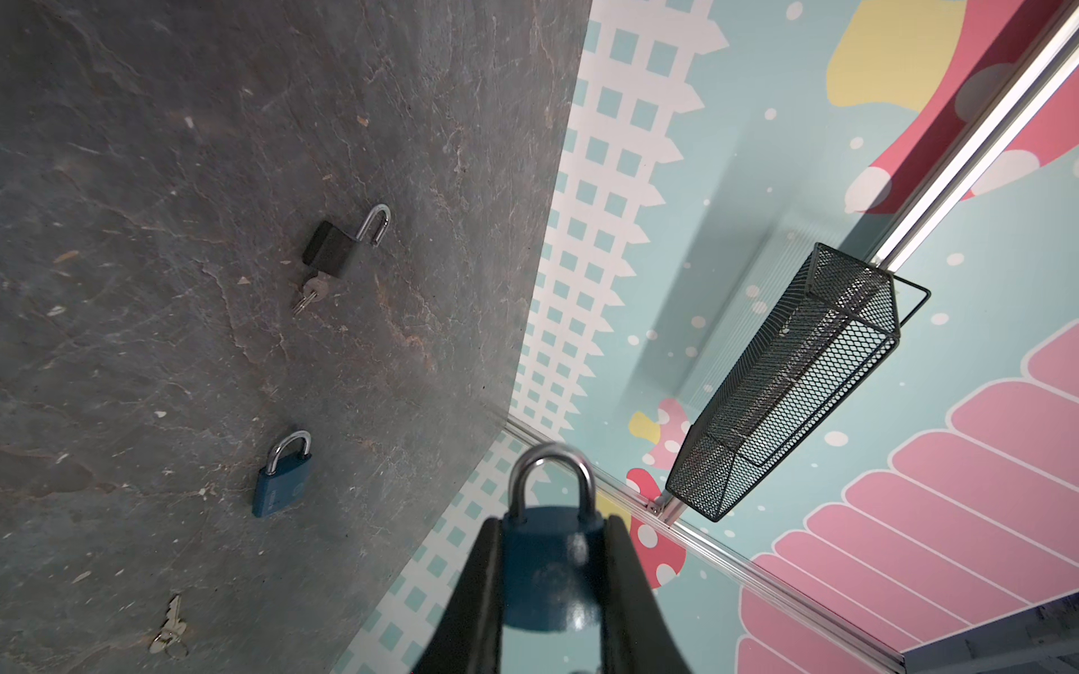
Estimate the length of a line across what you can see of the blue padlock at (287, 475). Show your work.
Real size ≈ 3.4 cm
Edges: (263, 467), (305, 482)
Apparent size = √((305 - 263)² + (482 - 467)²) = 45 px
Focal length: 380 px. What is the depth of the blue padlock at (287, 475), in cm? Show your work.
Depth = focal length × real size / apparent size = 380 × 3.4 / 45 = 28.7 cm
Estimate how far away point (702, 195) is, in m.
0.520
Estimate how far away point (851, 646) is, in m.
0.777
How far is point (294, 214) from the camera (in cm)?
21.9
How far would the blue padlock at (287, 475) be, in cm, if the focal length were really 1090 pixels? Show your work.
Depth = focal length × real size / apparent size = 1090 × 3.4 / 45 = 82.4 cm
